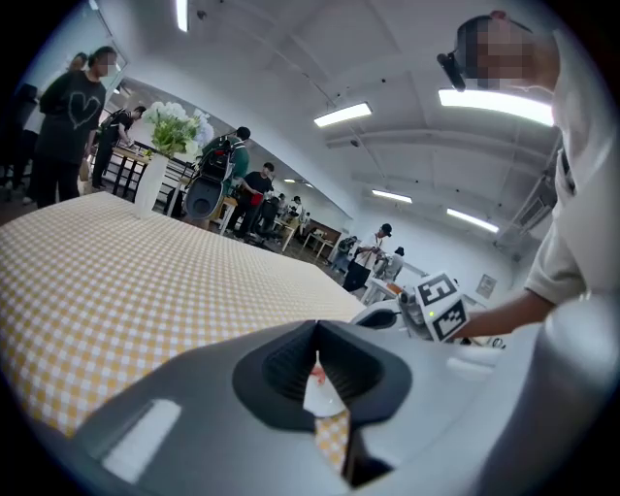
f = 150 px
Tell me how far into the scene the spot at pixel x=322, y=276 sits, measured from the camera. 88.4 cm
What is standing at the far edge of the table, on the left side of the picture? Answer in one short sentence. It is a white vase of flowers.
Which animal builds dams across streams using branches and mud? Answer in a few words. The beaver.
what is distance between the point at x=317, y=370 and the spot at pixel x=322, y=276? 67.6 cm
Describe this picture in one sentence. A wide-angle view from a gripper looks over a checkered tablecloth in a bright, busy room where several people are standing, with one person close by on the right.
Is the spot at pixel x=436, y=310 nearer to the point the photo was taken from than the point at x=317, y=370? yes
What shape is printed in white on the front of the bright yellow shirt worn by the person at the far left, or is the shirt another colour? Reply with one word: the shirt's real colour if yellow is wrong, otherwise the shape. Black
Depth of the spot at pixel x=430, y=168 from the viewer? 246.0 cm
